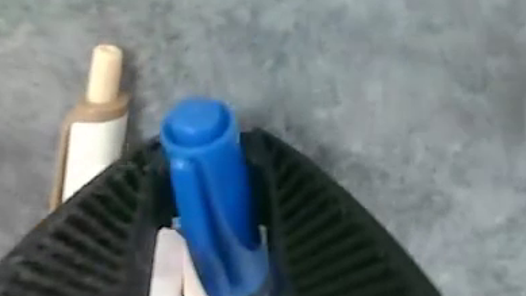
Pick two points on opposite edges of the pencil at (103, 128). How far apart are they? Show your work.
Real size ≈ 1.3 cm
Opposite edges: (64, 123), (125, 132)
Size in the image = √((125 − 64)² + (132 − 123)²) = 62 px
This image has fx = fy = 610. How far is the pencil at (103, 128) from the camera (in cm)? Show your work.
Depth = focal length × real size / size in the image = 610 × 1.3 / 62 = 12.8 cm
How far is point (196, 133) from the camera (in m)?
0.113
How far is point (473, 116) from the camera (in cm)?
12.6
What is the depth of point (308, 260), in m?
0.095
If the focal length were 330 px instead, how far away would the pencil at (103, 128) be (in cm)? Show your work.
Depth = focal length × real size / size in the image = 330 × 1.3 / 62 = 6.9 cm
